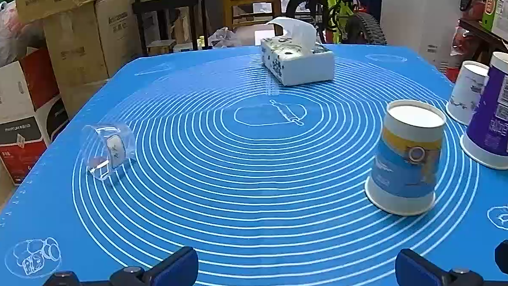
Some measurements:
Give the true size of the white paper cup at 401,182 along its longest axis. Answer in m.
0.100m.

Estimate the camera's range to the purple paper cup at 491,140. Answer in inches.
12.4in.

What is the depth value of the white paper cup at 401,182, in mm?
255mm.

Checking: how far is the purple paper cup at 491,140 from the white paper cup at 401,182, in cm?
15.4cm.

